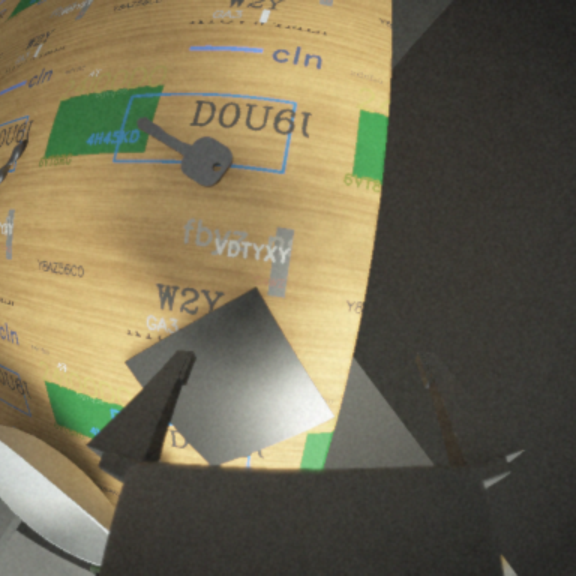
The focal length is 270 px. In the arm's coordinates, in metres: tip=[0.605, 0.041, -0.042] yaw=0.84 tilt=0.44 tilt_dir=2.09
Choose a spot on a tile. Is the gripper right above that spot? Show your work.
Tile: pixel (236, 381)
Where the gripper would land: (297, 335)
Error right in the picture: about -0.029 m
Error up in the picture: about -0.022 m
Picture right, in the arm's axes = (cos(yaw), sin(yaw)) = (cos(0.84), sin(0.84)) = (0.667, 0.745)
Picture up, in the arm's axes = (-sin(yaw), cos(yaw)) = (-0.745, 0.667)
Move = error right * picture right + error up * picture up = -0.029 * (0.667, 0.745) + (-0.022) * (-0.745, 0.667) = (-0.003, -0.036) m
New position = tip + move = (0.605, 0.041) + (-0.003, -0.036) = (0.602, 0.005) m
Distance to move = sqrt((-0.003)^2 + (-0.036)^2) = 0.036 m
Lined up (within 0.02 m)? 0.036 >= 0.02, so no
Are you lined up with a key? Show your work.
Key: pixel (194, 155)
Where the gripper would land: (297, 335)
Error right in the picture: about -0.045 m
Error up in the picture: about 0.080 m
Picture right, in the arm's axes = (cos(yaw), sin(yaw)) = (cos(0.84), sin(0.84)) = (0.667, 0.745)
Picture up, in the arm's axes = (-sin(yaw), cos(yaw)) = (-0.745, 0.667)
Move = error right * picture right + error up * picture up = -0.045 * (0.667, 0.745) + 0.080 * (-0.745, 0.667) = (-0.090, 0.020) m
New position = tip + move = (0.605, 0.041) + (-0.090, 0.020) = (0.515, 0.061) m
Distance to move = sqrt((-0.090)^2 + 0.020^2) = 0.092 m
Lined up (within 0.02 m)? 0.092 >= 0.02, so no
